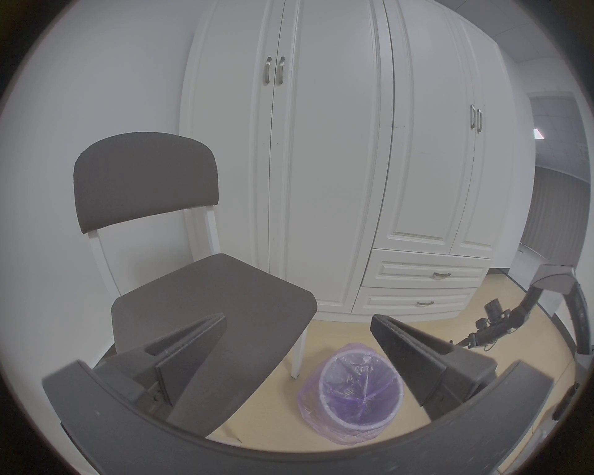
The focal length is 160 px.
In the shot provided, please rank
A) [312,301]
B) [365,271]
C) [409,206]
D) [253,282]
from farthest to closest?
[365,271]
[409,206]
[253,282]
[312,301]

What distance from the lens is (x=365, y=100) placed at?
0.389 meters

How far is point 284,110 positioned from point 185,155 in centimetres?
33.2

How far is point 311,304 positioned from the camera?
0.326 m

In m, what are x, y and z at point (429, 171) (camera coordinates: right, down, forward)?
(0.478, -0.241, 0.444)

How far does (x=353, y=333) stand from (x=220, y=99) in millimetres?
1155

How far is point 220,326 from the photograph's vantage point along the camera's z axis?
0.277 ft

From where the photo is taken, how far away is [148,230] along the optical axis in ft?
2.002

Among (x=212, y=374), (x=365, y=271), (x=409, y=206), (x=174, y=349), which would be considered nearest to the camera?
(x=174, y=349)

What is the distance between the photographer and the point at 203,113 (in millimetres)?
451

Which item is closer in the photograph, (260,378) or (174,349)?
(174,349)

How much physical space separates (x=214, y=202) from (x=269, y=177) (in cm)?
20.1

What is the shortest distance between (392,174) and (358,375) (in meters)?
0.631

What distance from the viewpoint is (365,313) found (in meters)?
0.721

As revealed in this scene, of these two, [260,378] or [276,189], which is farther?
[276,189]

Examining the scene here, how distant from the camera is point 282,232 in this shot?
0.601 m

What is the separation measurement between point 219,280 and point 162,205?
23.8cm

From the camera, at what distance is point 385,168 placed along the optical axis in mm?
468

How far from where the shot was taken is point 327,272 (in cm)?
64.7

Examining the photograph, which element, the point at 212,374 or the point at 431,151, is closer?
the point at 212,374

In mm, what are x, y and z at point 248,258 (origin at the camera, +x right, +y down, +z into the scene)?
(-202, 88, 665)

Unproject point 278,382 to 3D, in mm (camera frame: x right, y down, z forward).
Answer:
(-68, 545, 474)

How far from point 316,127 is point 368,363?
734 mm
